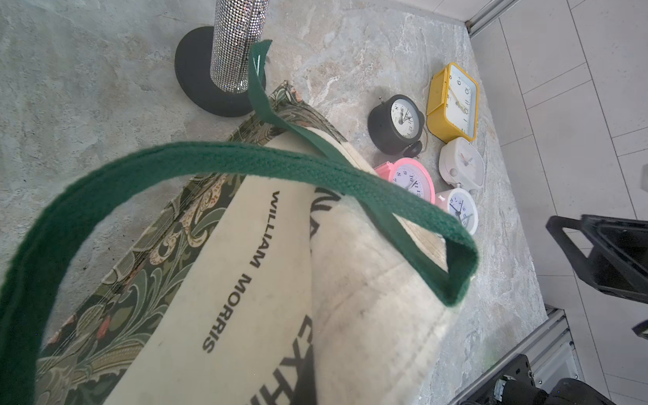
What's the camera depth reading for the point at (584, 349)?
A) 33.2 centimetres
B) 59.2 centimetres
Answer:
B
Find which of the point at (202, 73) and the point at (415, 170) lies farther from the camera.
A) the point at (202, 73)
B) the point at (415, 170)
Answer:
B
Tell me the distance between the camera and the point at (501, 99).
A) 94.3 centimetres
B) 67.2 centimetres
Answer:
B
